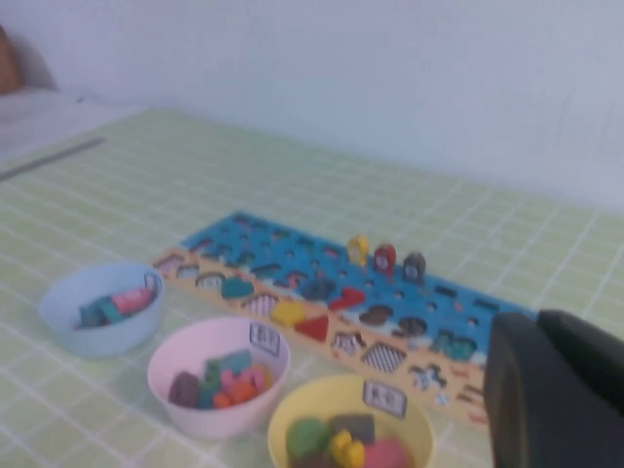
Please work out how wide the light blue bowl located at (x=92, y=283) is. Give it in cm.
Around 11cm across.

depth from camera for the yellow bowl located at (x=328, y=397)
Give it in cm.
49cm, roughly.

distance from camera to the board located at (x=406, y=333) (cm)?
Depth: 59cm.

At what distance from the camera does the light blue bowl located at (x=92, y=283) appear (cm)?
65cm.

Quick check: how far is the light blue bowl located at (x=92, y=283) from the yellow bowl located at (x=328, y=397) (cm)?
31cm or so.

